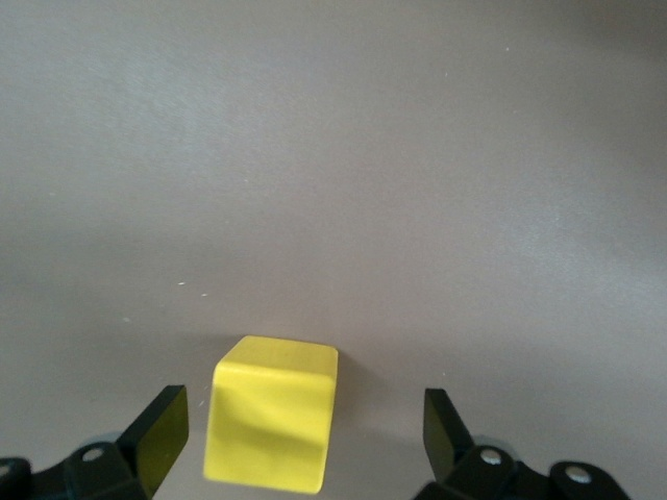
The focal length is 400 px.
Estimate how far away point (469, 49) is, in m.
0.199
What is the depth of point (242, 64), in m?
0.201
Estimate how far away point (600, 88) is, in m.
0.199
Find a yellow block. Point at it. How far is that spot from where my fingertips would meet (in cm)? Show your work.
Where the fingertips would meet: at (309, 398), depth ≈ 16.4 cm
Yellow block: at (274, 384), depth ≈ 16.0 cm
Ahead = object depth - fingertip depth = 16.0 - 16.4 = -0.4 cm
Right of the fingertips ≈ -1.4 cm
Down from the fingertips ≈ -0.7 cm
Total distance = √(ahead² + right² + down²) = √((-0.4)² + (-1.4)² + (-0.7)²) = 1.6 cm
